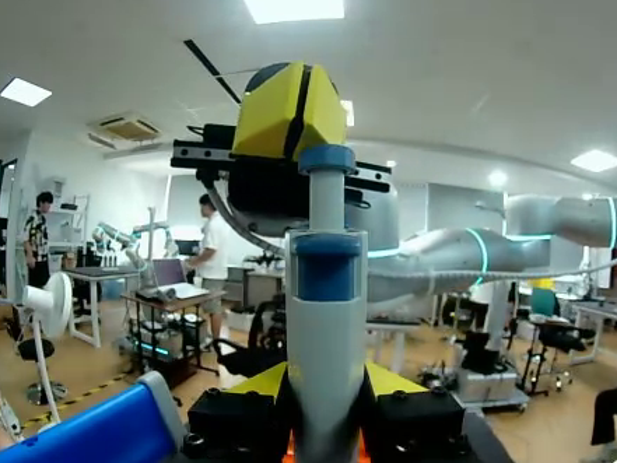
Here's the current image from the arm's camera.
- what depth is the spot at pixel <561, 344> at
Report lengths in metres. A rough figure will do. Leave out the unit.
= 1.84
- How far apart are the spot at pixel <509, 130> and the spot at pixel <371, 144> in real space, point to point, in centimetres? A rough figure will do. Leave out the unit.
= 178
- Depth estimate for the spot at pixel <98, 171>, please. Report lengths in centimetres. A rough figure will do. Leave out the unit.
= 423
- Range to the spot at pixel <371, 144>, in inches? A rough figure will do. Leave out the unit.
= 146
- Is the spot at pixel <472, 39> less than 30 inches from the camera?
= nope
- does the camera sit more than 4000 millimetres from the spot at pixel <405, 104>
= nope
